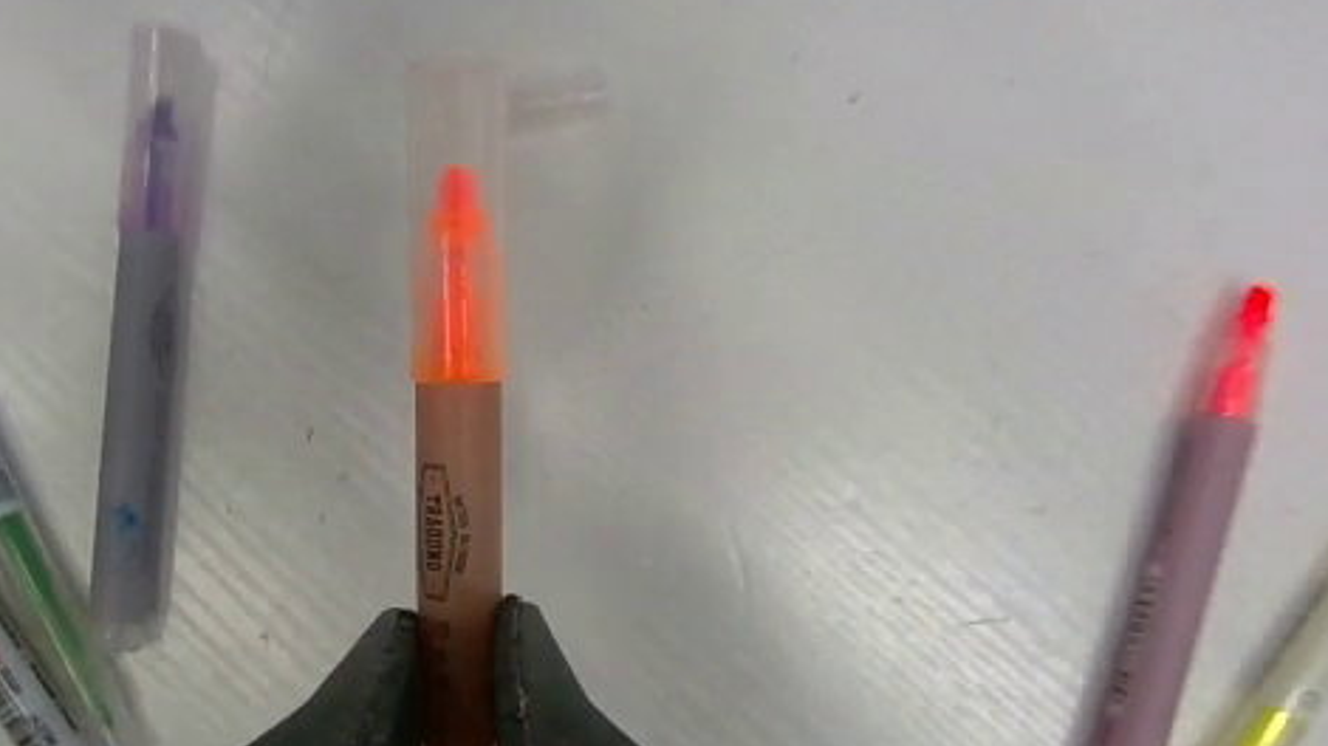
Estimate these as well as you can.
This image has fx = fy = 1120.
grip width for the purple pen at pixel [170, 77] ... 14 mm
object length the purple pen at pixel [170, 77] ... 120 mm
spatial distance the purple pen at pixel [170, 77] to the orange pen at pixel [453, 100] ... 56 mm
